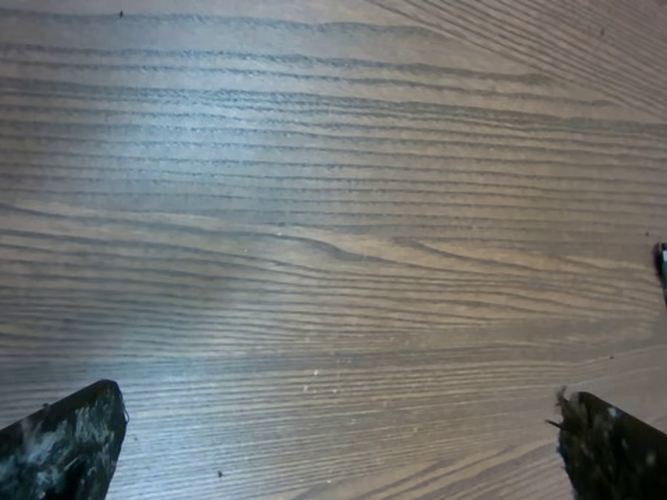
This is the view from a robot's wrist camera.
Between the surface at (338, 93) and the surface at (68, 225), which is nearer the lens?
The surface at (68, 225).

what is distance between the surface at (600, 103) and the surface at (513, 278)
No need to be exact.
Around 14 cm.

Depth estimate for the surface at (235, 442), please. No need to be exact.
Around 25 cm.

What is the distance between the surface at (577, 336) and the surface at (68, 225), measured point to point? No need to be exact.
Around 37 cm.

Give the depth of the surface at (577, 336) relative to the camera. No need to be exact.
Around 37 cm.

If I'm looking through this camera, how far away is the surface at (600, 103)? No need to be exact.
Around 32 cm.

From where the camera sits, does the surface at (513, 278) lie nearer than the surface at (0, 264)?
Nope.

